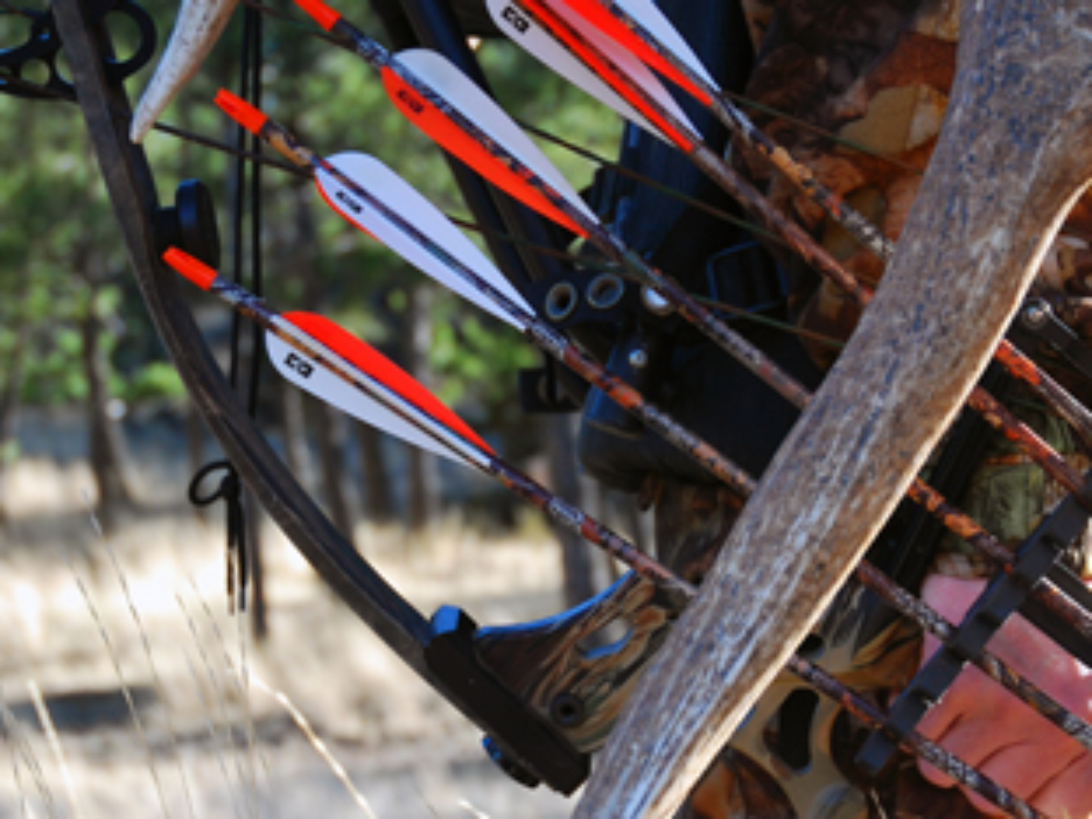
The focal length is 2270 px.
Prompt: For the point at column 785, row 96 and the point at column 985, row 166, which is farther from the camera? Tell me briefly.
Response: Farther: the point at column 785, row 96

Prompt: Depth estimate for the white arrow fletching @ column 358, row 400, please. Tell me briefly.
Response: 896 mm or so.

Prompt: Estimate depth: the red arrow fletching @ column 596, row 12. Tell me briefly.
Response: About 828 mm.

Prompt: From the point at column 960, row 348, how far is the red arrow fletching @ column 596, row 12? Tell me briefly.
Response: Roughly 243 mm.

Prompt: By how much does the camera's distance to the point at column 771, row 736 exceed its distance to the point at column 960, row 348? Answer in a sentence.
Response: My estimate is 242 mm.

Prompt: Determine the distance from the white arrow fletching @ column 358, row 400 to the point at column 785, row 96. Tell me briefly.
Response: ~203 mm

